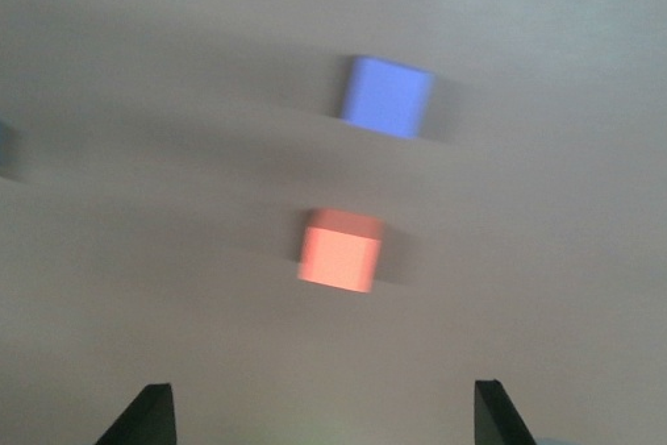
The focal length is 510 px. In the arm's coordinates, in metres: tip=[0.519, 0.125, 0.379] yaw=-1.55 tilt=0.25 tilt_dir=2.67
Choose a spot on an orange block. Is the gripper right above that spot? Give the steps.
Orange block: at (342, 245)
Going straight down, the gripper lands at: (387, 141)
Offset right in the image ≈ -0.041 m
Offset up in the image ≈ -0.091 m
Image right, in the arm's axes = (cos(yaw), sin(yaw)) = (cos(-1.55), sin(-1.55)) = (0.021, -1.000)
Image up, in the arm's axes = (-sin(yaw), cos(yaw)) = (1.000, 0.021)
Move = offset right × image right + offset up × image up = -0.041 × (0.021, -1.000) + (-0.091) × (1.000, 0.021) = (-0.092, 0.039) m
New position = tip + move = (0.519, 0.125) + (-0.092, 0.039) = (0.427, 0.164) m
Length of the move = √((-0.092)² + 0.039²) = 0.100 m
Lined up (within 0.02 m)? 0.100 ≥ 0.02, so no
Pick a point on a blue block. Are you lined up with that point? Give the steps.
Blue block: at (388, 91)
Going straight down, the gripper lands at: (387, 141)
Offset right in the image ≈ 0.003 m
Offset up in the image ≈ 0.059 m
Image right, in the arm's axes = (cos(yaw), sin(yaw)) = (cos(-1.55), sin(-1.55)) = (0.021, -1.000)
Image up, in the arm's axes = (-sin(yaw), cos(yaw)) = (1.000, 0.021)
Move = offset right × image right + offset up × image up = 0.003 × (0.021, -1.000) + 0.059 × (1.000, 0.021) = (0.059, -0.002) m
New position = tip + move = (0.519, 0.125) + (0.059, -0.002) = (0.578, 0.123) m
Length of the move = √(0.059² + (-0.002)²) = 0.059 m
Lined up (within 0.02 m)? 0.059 ≥ 0.02, so no
